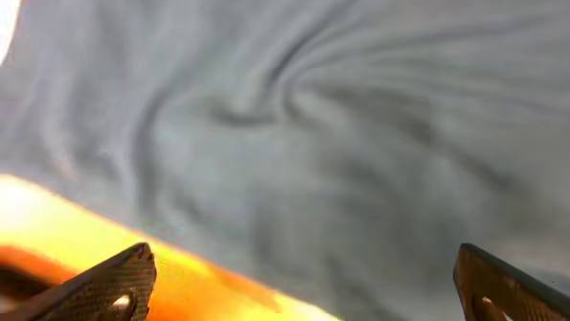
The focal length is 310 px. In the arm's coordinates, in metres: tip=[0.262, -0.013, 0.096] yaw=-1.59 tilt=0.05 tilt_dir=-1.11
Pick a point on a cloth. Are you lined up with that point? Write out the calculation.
Cloth: at (324, 125)
Spot straight below the gripper: (298, 129)
Offset right in the picture ≈ 0.016 m
Offset up in the picture ≈ 0.003 m
Picture right, in the arm's axes = (cos(yaw), sin(yaw)) = (cos(-1.59), sin(-1.59)) = (-0.019, -1.000)
Picture up, in the arm's axes = (-sin(yaw), cos(yaw)) = (1.000, -0.019)
Move = offset right × picture right + offset up × picture up = 0.016 × (-0.019, -1.000) + 0.003 × (1.000, -0.019) = (0.003, -0.016) m
New position = tip + move = (0.262, -0.013) + (0.003, -0.016) = (0.265, -0.029) m
Distance to move = √(0.003² + (-0.016)²) = 0.016 m
Lined up (within 0.02 m)? 0.016 < 0.02, so yes
